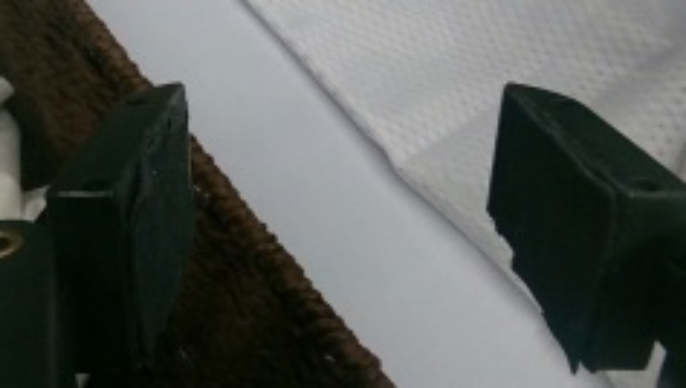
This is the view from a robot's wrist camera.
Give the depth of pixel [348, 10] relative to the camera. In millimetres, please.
Looks like 351 mm.

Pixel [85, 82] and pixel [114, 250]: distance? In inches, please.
About 4.3 in, straight-line.

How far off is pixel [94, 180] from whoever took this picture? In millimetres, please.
Somewhere near 75 mm.

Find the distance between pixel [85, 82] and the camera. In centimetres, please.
Estimated at 16.8 cm.

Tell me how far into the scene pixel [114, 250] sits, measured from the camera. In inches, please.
Its depth is about 2.9 in.

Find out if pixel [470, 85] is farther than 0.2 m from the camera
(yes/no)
Yes

